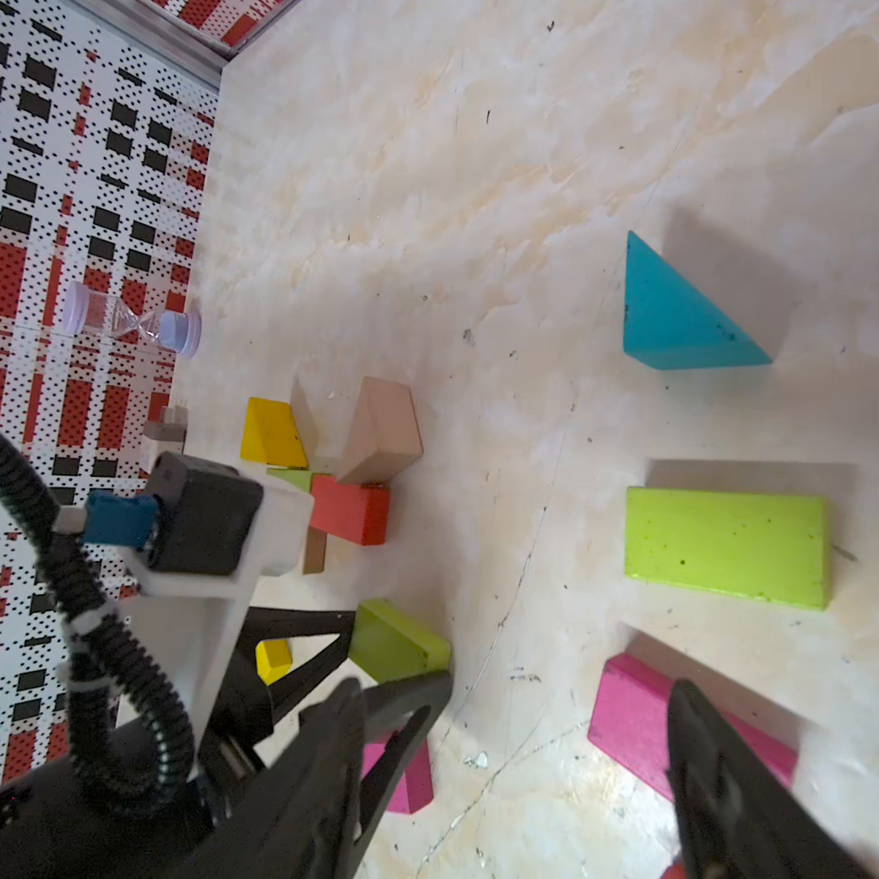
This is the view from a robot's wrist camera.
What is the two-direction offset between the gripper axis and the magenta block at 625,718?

4.0 centimetres to the right, 6.7 centimetres down.

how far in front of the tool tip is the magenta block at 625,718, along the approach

4.7 centimetres.

